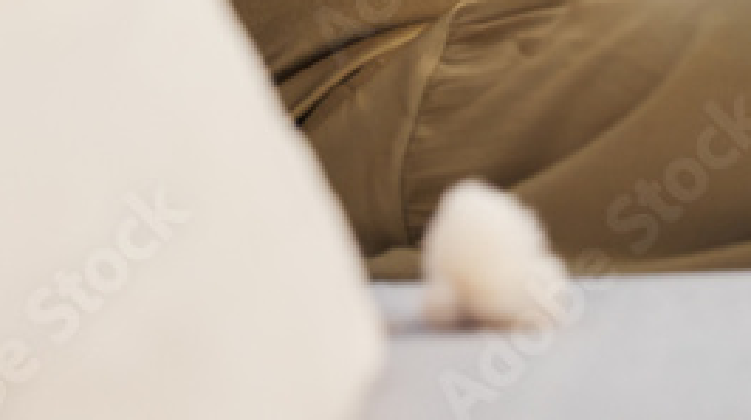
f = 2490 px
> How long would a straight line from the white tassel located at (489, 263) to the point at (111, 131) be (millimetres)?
186 millimeters
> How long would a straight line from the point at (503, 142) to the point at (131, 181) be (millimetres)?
333 millimeters
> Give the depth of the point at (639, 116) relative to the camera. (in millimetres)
1135 millimeters
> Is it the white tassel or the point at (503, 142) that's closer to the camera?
the white tassel
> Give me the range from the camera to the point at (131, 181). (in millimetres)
866 millimeters
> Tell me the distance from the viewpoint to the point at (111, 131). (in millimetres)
865 millimeters
